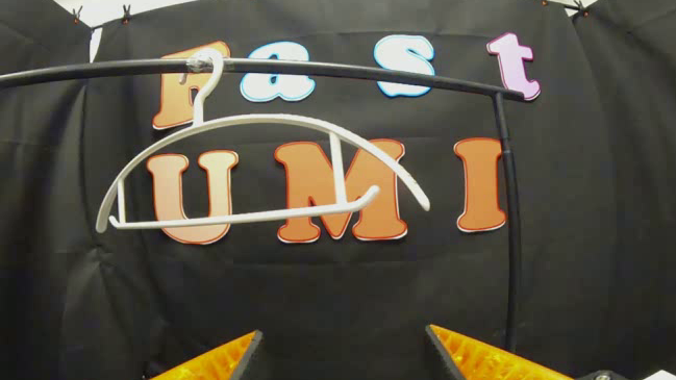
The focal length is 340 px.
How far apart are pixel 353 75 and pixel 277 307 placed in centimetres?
84.7

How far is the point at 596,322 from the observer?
33.75 inches

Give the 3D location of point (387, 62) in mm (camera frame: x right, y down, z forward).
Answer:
(158, -450, 971)

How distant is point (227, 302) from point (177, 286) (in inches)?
7.94

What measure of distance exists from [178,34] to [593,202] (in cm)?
162.4

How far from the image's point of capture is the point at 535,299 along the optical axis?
888 millimetres

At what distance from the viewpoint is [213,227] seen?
3.321ft

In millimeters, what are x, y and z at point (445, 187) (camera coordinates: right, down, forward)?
(316, -5, 951)

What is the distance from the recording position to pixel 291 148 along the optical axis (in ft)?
3.40

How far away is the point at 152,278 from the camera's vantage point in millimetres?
1042

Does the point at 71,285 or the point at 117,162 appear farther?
the point at 117,162

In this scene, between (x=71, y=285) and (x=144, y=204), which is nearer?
(x=71, y=285)

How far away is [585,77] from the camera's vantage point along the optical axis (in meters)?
0.93

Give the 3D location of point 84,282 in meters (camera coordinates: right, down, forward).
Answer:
(-0.848, 0.366, 0.846)

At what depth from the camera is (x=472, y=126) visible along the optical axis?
952 mm

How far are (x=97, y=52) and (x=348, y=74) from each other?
49.36 inches

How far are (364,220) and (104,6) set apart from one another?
1.74 metres

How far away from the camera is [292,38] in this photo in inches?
39.36

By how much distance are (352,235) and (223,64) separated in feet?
2.44

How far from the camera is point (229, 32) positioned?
39.65 inches
